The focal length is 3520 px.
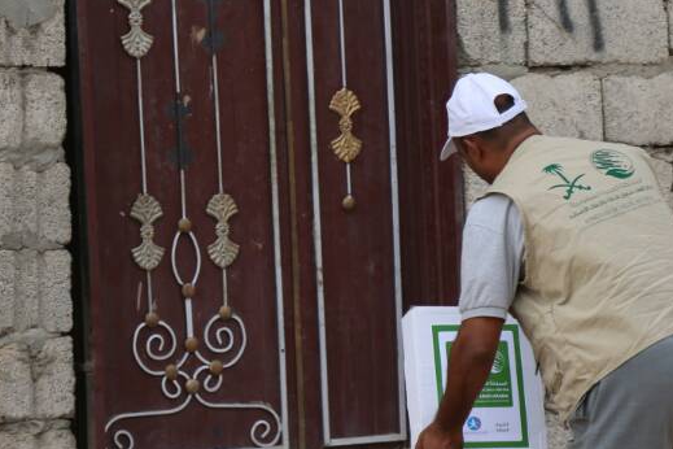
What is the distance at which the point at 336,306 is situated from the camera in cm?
1174

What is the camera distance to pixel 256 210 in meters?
11.6

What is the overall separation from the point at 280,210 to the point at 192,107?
1.56 feet

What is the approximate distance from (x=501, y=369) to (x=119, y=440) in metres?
2.07

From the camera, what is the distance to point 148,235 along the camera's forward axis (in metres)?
11.3

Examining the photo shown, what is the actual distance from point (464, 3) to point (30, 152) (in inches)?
70.3

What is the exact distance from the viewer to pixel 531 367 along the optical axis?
31.7ft

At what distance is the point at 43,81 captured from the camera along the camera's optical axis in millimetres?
10490

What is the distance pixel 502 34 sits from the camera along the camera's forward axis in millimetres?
11649

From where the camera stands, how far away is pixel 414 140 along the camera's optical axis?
11.8 meters

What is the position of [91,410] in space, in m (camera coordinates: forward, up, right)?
(10.57, -0.56, -0.73)

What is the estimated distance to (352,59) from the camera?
11.8 meters

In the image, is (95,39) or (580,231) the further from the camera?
(95,39)

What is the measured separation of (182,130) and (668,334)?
116 inches

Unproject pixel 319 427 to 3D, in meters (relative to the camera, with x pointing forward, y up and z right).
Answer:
(11.68, -0.67, -0.06)

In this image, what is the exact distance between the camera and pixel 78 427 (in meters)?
10.9

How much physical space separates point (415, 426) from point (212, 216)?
2.29 metres

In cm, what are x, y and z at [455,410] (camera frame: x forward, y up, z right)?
(905, -48, 31)

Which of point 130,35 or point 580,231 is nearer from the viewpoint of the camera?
point 580,231

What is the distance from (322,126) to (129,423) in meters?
1.21

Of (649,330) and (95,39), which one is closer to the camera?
(649,330)
